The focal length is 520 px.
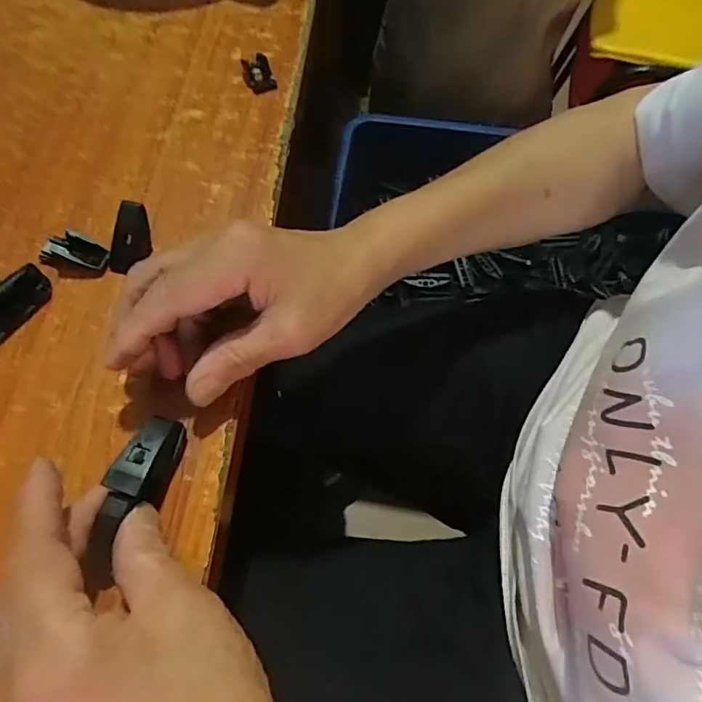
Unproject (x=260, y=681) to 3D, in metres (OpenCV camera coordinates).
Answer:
(-0.034, 0.122, 0.194)

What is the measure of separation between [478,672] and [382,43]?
3.117 feet

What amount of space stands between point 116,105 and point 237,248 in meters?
0.23

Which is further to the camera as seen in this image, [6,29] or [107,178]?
[6,29]

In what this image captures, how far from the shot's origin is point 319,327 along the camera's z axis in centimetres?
26.0

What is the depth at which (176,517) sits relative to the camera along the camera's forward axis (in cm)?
25.1

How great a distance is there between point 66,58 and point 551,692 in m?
0.54

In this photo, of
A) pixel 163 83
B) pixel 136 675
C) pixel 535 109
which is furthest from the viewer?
pixel 535 109

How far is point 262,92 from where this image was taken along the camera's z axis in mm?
394

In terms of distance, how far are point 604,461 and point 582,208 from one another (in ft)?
0.55

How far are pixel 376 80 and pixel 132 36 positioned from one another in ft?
2.38

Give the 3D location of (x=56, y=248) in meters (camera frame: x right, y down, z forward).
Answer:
(-0.180, -0.063, 0.318)

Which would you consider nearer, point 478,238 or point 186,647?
point 186,647

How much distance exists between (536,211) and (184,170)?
23.4 cm

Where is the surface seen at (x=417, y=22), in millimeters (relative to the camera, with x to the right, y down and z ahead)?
(112, -553, 879)

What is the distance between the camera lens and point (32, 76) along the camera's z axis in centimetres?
39.6

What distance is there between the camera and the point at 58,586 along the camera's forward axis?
7.03 inches

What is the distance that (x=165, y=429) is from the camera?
25.4 centimetres

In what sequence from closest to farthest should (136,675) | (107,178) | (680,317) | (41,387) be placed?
(136,675)
(680,317)
(41,387)
(107,178)

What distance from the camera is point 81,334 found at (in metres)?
0.30

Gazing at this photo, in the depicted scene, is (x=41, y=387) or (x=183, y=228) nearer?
(x=41, y=387)

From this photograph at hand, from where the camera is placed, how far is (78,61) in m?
0.41

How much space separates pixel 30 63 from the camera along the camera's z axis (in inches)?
15.91
